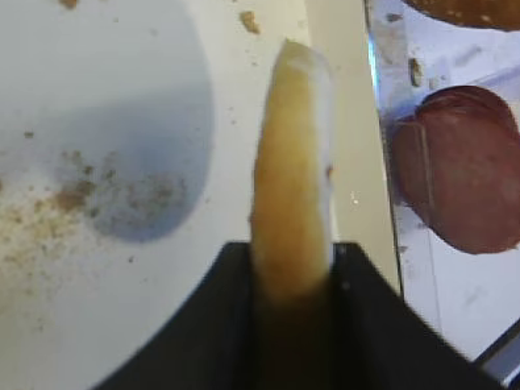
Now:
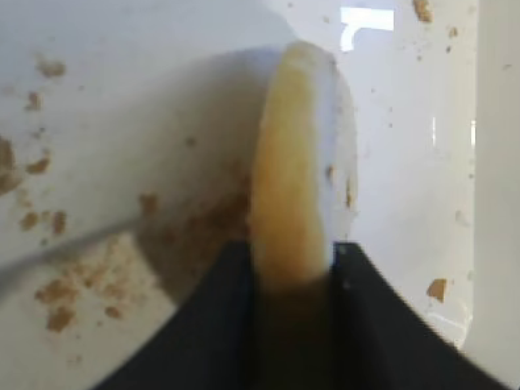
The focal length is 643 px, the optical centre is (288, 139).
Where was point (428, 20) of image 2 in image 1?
[257, 31]
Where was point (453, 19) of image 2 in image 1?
[283, 30]
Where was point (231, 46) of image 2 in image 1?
[61, 55]
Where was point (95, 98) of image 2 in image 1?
out of view
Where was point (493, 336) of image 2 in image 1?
hidden
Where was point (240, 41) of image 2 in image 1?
[70, 51]
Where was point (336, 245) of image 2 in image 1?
on the gripper
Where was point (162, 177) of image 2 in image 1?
[5, 164]
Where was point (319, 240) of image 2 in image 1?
moved
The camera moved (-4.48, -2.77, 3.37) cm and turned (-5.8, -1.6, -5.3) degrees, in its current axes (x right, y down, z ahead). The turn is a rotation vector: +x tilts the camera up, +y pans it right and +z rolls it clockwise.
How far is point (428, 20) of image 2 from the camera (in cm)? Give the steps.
Same point in image 1: (257, 31)
Lens distortion: small
Without the rotation = (257, 31) rotated by (5.8, 1.6, 5.3) degrees = (288, -39)
Disparity in x = 288 - 428 = -140 px
Pixels from centre = 288 - 288 = 0 px
Depth = (focal length × move right - pixels from centre × move ahead) / disparity = (643 × (-4.48) - 0 × 3.37) / (-140) = (-2880.64 - 0) / (-140) = -2880.64 / (-140) = 20.6 cm
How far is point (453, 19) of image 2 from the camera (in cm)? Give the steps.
Same point in image 1: (283, 30)
Lens distortion: small
Without the rotation = (283, 30) rotated by (5.8, 1.6, 5.3) degrees = (314, -37)
Disparity in x = 314 - 453 = -139 px
Pixels from centre = 314 - 288 = 26 px
Depth = (focal length × move right - pixels from centre × move ahead) / disparity = (643 × (-4.48) - 26 × 3.37) / (-139) = (-2880.64 - 87.62) / (-139) = -2968.26 / (-139) = 21.4 cm
